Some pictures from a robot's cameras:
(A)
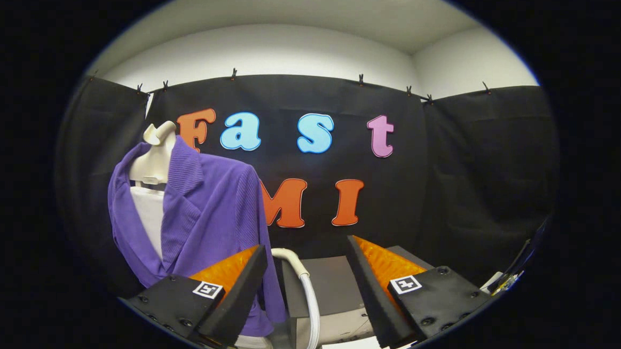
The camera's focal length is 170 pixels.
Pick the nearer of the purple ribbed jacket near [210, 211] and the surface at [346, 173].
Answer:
purple ribbed jacket near [210, 211]
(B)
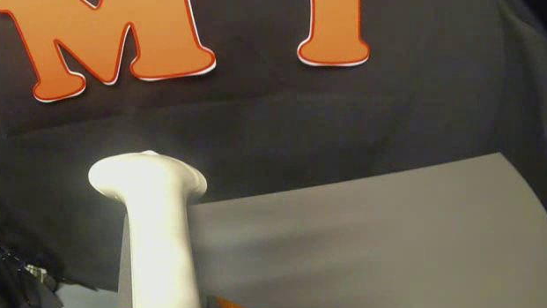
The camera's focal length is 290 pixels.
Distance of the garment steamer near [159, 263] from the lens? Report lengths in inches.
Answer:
4.7
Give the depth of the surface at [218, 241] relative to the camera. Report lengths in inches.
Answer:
8.0
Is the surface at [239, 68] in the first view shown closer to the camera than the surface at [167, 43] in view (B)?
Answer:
nope
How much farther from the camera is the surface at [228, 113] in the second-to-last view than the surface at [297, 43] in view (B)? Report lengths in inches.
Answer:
13.7
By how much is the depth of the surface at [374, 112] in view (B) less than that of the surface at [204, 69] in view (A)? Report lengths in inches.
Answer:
16.9
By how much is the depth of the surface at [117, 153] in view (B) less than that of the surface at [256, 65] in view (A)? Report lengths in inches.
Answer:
25.6
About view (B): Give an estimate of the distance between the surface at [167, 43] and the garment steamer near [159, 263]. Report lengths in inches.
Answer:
17.6
